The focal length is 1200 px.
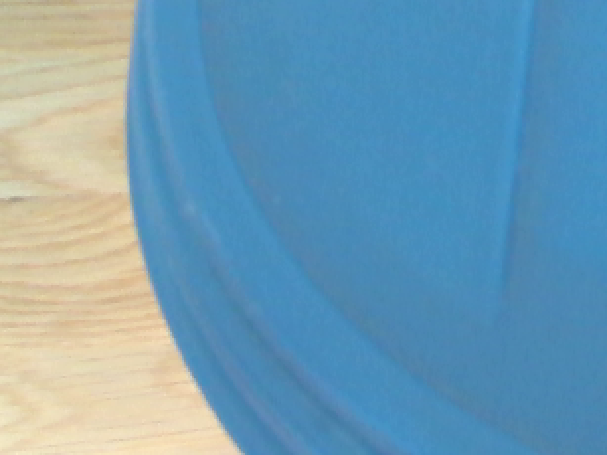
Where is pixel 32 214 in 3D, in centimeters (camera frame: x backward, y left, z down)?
(-36.5, 8.0, -0.4)

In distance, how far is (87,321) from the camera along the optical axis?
34.7 cm

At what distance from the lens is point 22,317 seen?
35.1cm

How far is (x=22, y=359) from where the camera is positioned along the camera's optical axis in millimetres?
345

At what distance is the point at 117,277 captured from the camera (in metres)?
0.35

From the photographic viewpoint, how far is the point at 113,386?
33.7cm

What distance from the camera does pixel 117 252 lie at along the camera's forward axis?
355 millimetres

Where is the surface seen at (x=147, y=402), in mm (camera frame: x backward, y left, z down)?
(-334, 43, 48)

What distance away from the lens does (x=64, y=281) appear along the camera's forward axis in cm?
35.4

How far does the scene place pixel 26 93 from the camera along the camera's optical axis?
0.38m

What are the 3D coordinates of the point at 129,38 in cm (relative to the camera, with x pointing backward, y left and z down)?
(-38.9, 5.5, -6.1)

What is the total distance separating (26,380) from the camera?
342 millimetres
